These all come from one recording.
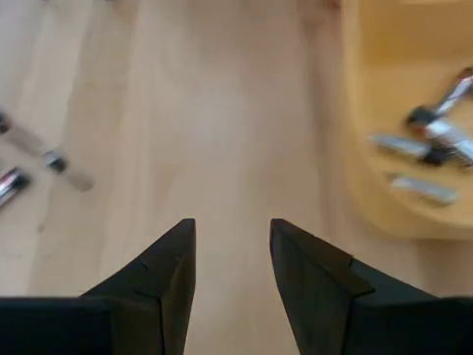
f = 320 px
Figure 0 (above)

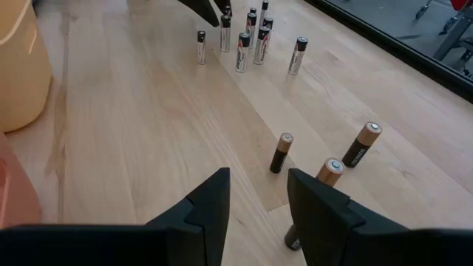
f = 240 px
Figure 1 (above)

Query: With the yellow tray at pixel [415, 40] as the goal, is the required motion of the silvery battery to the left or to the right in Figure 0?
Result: right
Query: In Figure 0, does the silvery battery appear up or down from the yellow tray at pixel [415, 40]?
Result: down
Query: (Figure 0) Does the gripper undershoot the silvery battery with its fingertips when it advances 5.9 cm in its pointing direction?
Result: yes
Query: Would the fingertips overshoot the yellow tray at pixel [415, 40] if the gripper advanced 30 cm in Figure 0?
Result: yes
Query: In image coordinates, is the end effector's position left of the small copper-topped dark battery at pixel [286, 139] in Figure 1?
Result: yes
